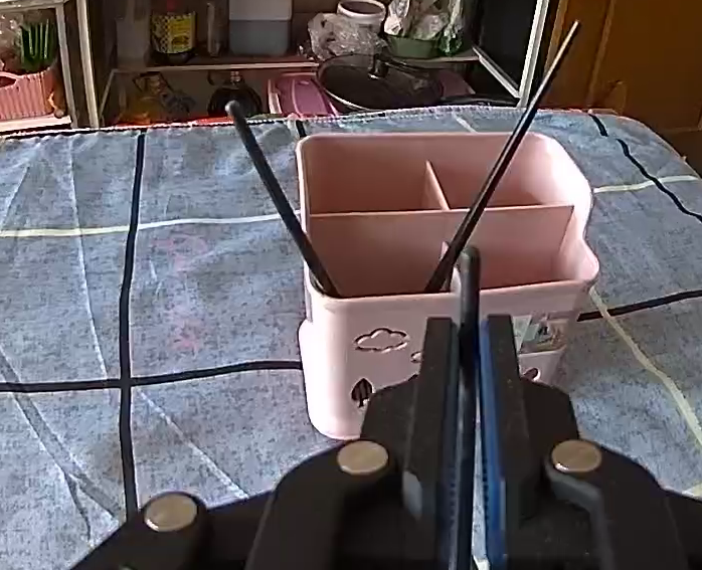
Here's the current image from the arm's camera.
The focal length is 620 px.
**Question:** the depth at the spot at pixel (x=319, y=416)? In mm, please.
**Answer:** about 351 millimeters

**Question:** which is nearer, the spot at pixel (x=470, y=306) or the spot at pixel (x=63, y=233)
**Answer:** the spot at pixel (x=470, y=306)

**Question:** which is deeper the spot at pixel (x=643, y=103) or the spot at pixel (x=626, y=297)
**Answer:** the spot at pixel (x=643, y=103)

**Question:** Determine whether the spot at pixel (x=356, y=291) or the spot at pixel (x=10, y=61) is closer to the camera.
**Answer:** the spot at pixel (x=356, y=291)

